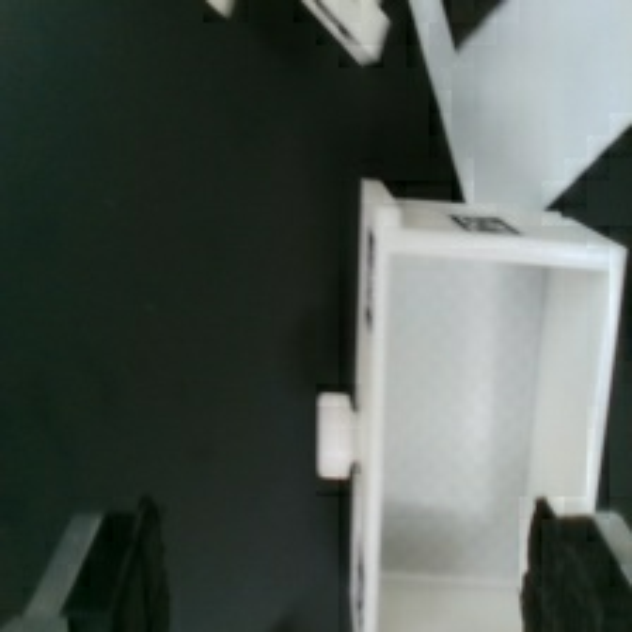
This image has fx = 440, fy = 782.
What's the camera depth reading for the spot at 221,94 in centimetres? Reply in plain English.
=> Looks like 18.1 cm.
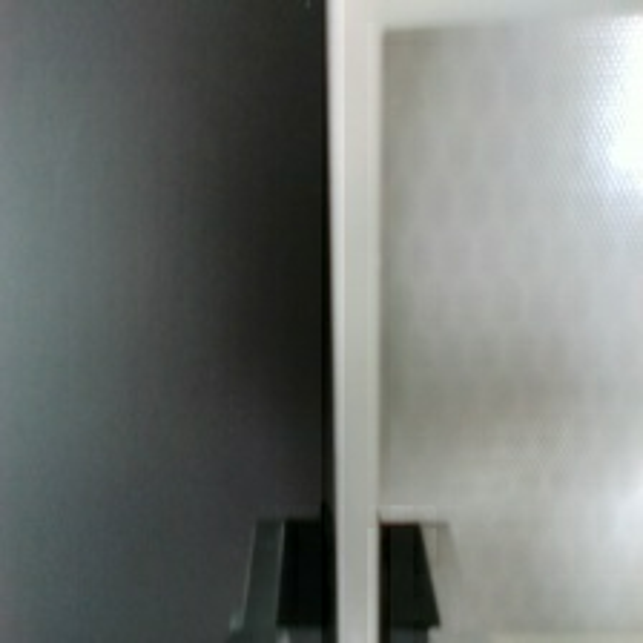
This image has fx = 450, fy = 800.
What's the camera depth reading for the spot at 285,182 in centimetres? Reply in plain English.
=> Looks like 9.0 cm.
